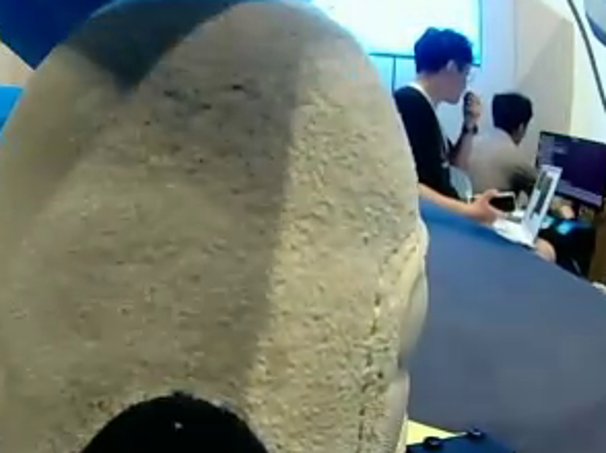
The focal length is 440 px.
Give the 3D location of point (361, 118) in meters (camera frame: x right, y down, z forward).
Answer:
(0.009, -0.015, 0.060)

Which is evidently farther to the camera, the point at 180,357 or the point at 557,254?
the point at 557,254

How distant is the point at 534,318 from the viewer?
0.277m

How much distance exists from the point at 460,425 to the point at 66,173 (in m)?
0.172

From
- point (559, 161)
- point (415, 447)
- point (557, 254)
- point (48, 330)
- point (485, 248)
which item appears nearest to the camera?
point (48, 330)

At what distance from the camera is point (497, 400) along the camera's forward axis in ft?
0.587

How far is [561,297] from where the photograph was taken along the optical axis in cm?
32.5

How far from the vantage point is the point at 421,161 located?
1395 mm

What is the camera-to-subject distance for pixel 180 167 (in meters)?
0.052

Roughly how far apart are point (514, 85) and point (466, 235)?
2.371 meters

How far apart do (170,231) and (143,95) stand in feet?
0.061

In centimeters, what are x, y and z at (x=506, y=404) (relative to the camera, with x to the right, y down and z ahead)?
(9.9, 7.8, 17.6)

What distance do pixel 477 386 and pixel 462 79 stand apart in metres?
1.493

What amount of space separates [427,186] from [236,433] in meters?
1.411

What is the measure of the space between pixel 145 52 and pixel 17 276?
0.035m

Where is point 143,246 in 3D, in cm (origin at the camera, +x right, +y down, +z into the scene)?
(-1.9, 0.2, 4.9)

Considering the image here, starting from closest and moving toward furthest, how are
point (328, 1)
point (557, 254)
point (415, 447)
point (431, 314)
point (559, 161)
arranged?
point (415, 447) < point (431, 314) < point (328, 1) < point (557, 254) < point (559, 161)

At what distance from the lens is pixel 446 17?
1.668 m

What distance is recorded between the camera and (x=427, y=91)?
1.477 m

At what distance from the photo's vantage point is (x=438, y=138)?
1.439 meters

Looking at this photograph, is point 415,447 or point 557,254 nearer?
point 415,447

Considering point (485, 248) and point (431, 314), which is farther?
point (485, 248)

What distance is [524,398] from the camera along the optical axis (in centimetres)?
18.2
